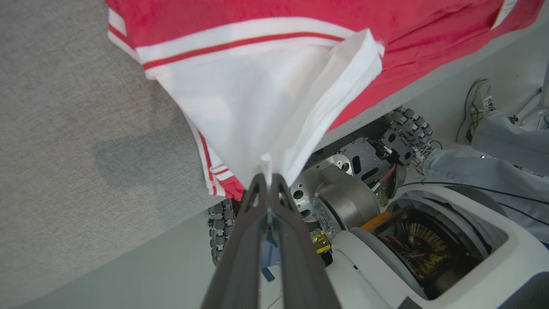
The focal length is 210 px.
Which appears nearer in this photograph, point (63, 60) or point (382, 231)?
point (63, 60)

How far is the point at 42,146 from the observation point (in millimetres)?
138

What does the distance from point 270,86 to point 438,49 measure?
19.7cm

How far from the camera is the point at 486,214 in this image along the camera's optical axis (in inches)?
10.51

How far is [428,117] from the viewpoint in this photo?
2.611 feet

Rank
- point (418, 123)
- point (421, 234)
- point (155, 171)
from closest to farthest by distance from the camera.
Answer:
point (155, 171), point (421, 234), point (418, 123)

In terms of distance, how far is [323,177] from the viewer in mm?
507

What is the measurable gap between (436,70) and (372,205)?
0.269 m

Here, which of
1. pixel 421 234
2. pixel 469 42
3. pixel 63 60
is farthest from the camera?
pixel 421 234

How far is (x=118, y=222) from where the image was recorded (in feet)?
0.625

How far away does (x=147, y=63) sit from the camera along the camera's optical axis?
12.2 cm

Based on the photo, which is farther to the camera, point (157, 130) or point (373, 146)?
point (373, 146)

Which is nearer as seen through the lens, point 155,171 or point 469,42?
point 155,171

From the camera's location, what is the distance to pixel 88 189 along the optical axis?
0.535 ft

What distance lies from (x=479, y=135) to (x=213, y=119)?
1.109 metres

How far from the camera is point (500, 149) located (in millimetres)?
759

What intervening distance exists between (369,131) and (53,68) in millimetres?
568

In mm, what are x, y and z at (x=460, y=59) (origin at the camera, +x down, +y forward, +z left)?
(-117, 264, -244)

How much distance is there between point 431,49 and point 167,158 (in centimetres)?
27.3

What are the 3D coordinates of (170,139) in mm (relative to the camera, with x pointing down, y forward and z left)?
(-8, 167, 82)

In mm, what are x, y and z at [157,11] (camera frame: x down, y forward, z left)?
(-79, 118, 66)

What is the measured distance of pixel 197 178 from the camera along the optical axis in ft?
0.653

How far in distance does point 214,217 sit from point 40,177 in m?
0.392
